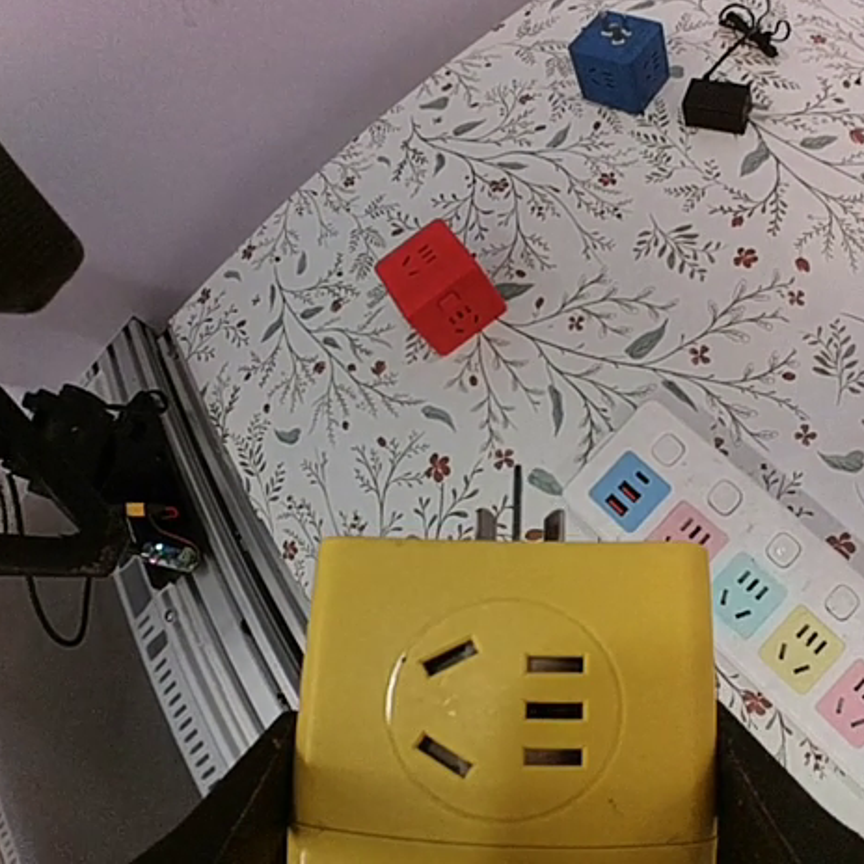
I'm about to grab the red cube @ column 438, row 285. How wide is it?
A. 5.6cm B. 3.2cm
A
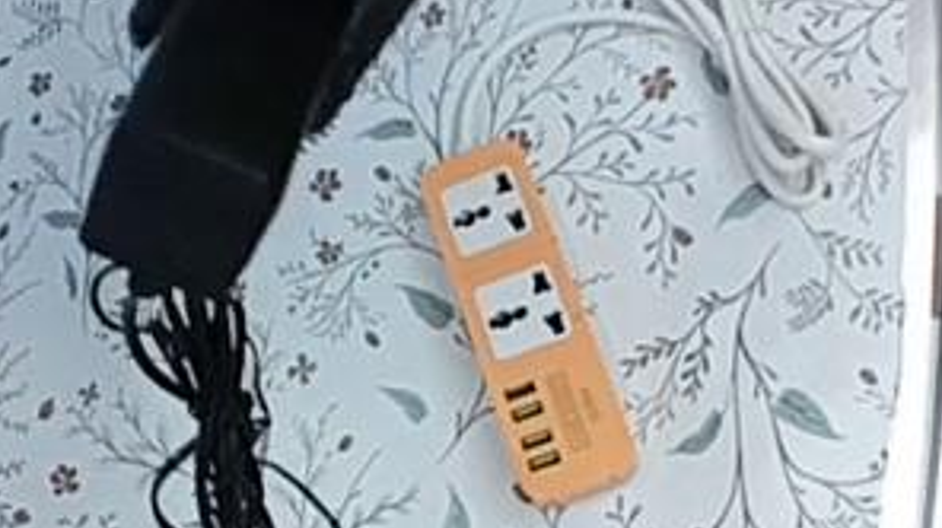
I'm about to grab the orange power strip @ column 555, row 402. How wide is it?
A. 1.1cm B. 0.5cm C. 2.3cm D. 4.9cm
D
